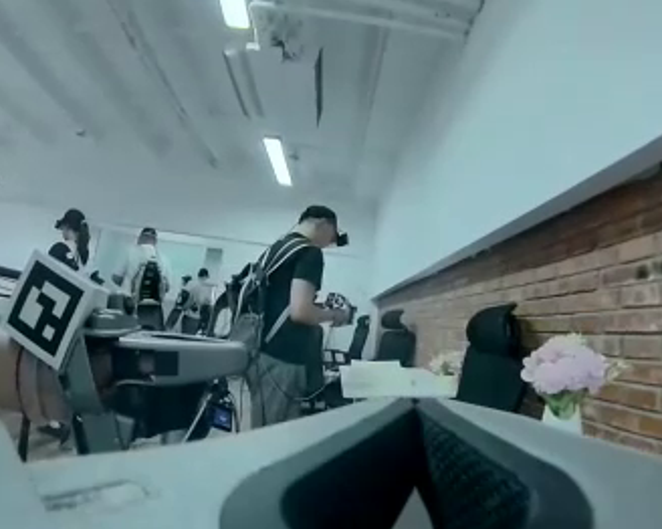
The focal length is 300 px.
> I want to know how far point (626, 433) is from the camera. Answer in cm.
45
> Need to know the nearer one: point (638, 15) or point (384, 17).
point (638, 15)
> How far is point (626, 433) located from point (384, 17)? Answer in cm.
244
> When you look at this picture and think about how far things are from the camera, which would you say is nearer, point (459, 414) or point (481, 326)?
point (459, 414)
